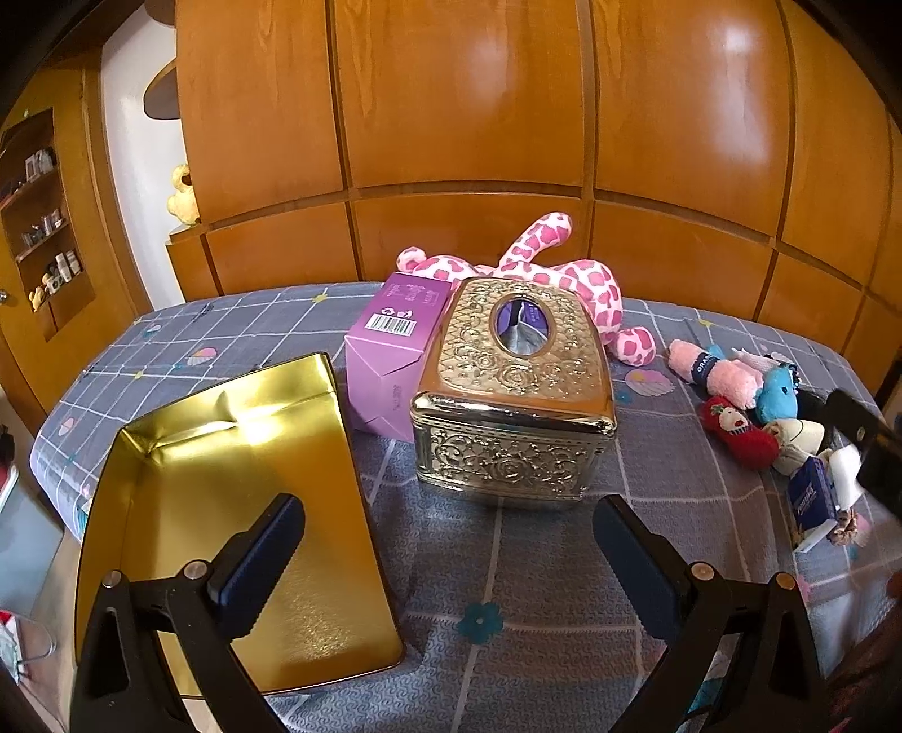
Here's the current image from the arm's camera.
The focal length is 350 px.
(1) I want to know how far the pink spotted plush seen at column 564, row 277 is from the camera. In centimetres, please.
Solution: 29 centimetres
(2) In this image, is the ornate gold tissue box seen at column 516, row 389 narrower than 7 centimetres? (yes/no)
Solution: No
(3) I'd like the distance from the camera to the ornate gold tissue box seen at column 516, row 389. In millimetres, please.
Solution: 183 millimetres
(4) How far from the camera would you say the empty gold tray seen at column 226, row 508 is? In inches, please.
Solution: 9 inches
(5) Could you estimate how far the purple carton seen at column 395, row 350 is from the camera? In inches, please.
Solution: 9 inches
